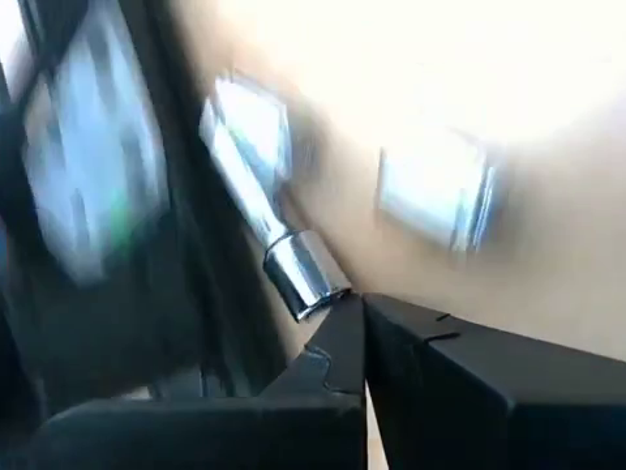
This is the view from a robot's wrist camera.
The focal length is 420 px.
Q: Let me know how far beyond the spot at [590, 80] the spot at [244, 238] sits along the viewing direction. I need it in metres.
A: The spot at [244, 238] sits 0.065m further back.
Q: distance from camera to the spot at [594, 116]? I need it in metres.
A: I'd estimate 0.067m.
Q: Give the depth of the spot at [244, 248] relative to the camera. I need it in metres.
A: The depth is 0.131m.
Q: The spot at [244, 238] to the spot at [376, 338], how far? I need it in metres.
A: Close to 0.062m.
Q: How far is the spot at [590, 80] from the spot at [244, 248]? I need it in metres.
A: Estimated: 0.097m.
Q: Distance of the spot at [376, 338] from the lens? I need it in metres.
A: 0.083m, roughly.
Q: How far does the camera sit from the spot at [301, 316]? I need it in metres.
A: 0.100m or so.
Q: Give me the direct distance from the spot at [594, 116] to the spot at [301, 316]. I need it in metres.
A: approx 0.070m
